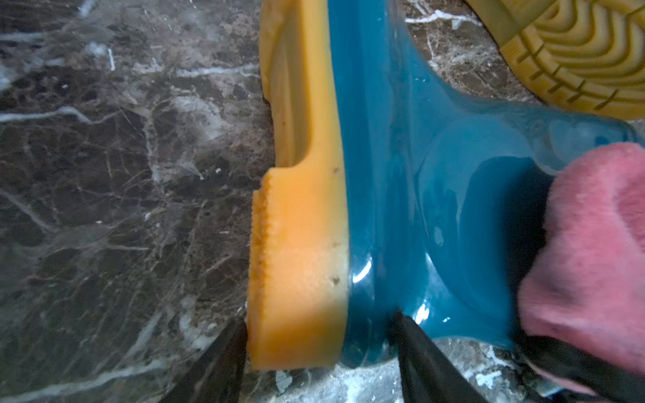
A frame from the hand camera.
The forward distance from the fingertips along the gripper's pointing direction to the fluffy pink cloth at (x=581, y=300) is 0.5 cm.
The tool-frame vertical offset from the gripper line to the fluffy pink cloth at (x=581, y=300) comes out to 0.9 cm up.
In this image, the fluffy pink cloth at (x=581, y=300) sits on the gripper's right.
